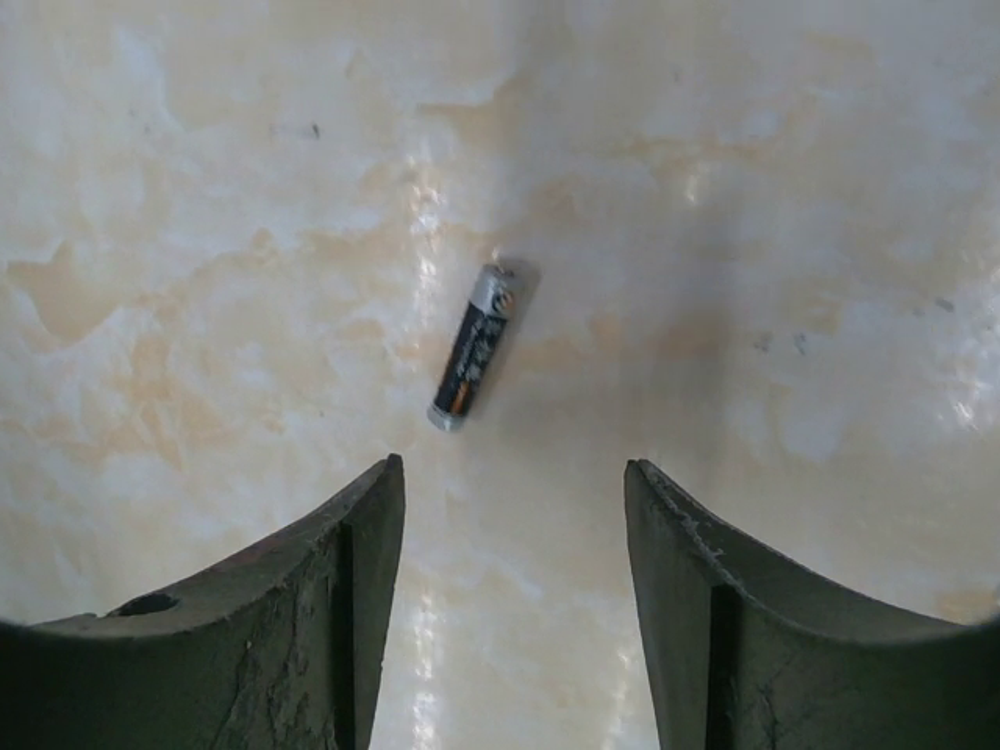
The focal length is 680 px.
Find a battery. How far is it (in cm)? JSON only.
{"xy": [491, 303], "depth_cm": 15.4}
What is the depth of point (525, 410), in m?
0.170
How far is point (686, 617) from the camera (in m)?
0.094
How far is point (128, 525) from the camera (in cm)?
23.1
